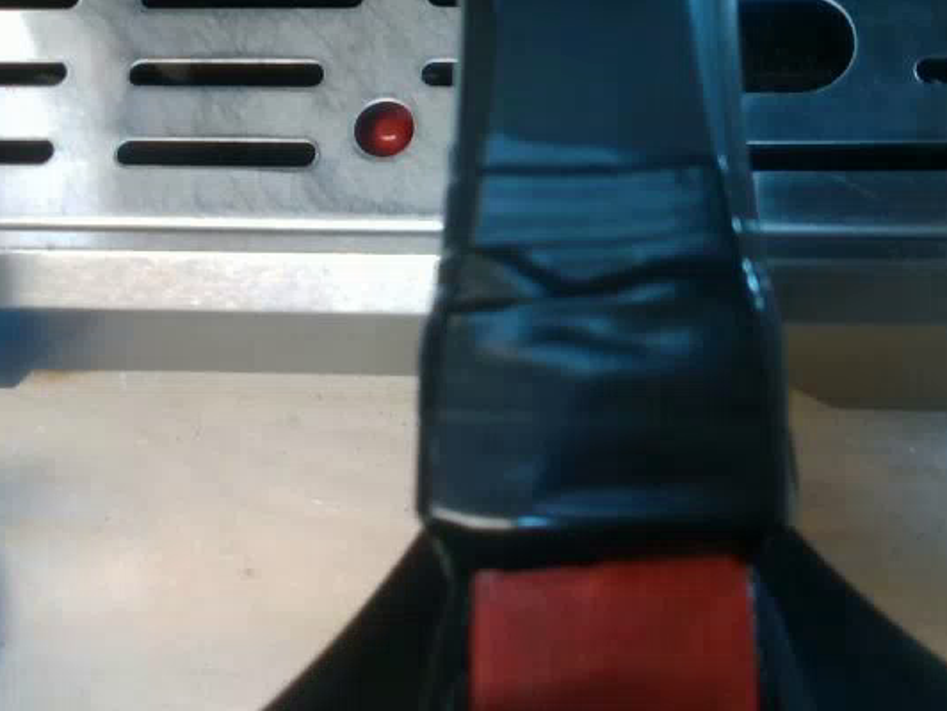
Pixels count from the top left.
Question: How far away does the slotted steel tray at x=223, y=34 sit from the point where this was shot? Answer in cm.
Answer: Estimated at 20 centimetres.

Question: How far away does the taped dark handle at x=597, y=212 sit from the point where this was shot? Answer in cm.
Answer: Estimated at 9 centimetres.

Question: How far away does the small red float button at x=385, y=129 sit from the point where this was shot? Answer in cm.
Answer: Estimated at 20 centimetres.

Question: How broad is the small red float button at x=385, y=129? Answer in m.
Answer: About 0.01 metres, judging by the image.

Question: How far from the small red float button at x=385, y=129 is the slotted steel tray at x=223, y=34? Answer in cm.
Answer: Close to 4 centimetres.

